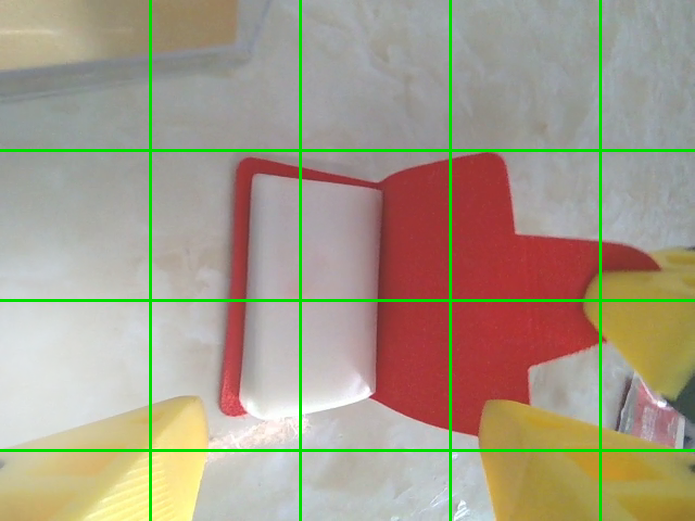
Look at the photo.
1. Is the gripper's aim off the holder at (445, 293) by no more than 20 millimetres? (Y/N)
N
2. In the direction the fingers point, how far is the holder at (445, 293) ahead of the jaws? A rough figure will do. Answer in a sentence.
The holder at (445, 293) lies ahead of the gripper tips, along the gripper axis, by 78 millimetres.
